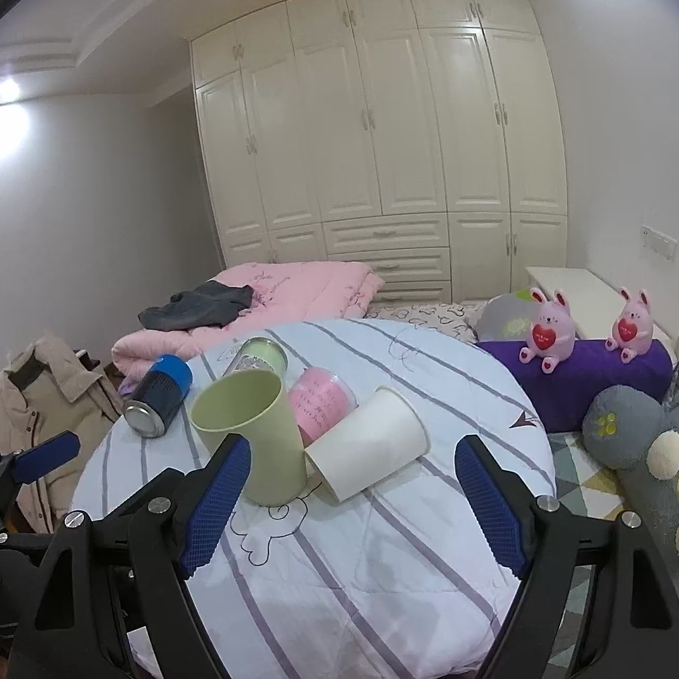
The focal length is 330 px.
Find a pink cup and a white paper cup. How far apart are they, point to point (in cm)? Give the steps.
Pink cup: pixel (323, 399), depth ≈ 30.3 cm
White paper cup: pixel (384, 435), depth ≈ 24.4 cm
Gap in the image plane ≈ 5.5 cm
Depth gap = 30.3 − 24.4 = 5.9 cm
Distance = √(gap in the image plane² + depth gap²) = √(5.5² + 5.9²) = 8.1 cm
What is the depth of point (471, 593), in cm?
16.4
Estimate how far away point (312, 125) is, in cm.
165.1
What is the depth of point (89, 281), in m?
1.885
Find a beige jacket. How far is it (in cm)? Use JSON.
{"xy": [77, 399], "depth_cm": 69.1}
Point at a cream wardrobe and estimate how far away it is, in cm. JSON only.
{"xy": [390, 133], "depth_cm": 159.5}
